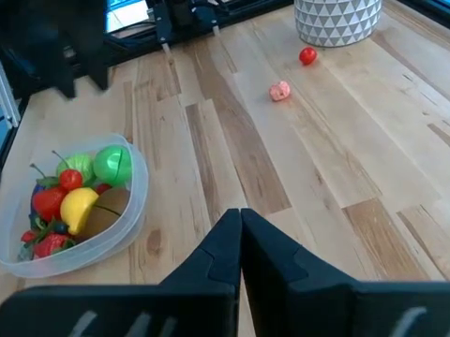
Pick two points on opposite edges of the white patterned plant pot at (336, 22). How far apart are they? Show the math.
Actual size ≈ 12.2 cm
Opposite edges: (296, 23), (376, 23)
Size in the image = 376 - 296 = 80 px
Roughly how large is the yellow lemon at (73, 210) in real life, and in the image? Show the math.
Actual size ≈ 4.5 cm
Opposite edges: (67, 225), (85, 187)
Size in the image = √((85 - 67)² + (225 - 187)²) = 42 px
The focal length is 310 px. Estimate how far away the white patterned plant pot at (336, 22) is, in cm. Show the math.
Distance = focal length × actual size / size in the image = 310 × 12.2 / 80 = 47.3 cm
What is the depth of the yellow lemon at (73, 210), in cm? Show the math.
Distance = focal length × actual size / size in the image = 310 × 4.5 / 42 = 33.2 cm
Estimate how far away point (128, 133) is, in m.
0.476
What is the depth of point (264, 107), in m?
0.440
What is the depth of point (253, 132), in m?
0.411
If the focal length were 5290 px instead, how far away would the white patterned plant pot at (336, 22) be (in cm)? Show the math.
Distance = focal length × actual size / size in the image = 5290 × 12.2 / 80 = 806.7 cm
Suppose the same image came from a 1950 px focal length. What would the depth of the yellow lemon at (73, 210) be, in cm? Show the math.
Distance = focal length × actual size / size in the image = 1950 × 4.5 / 42 = 208.9 cm
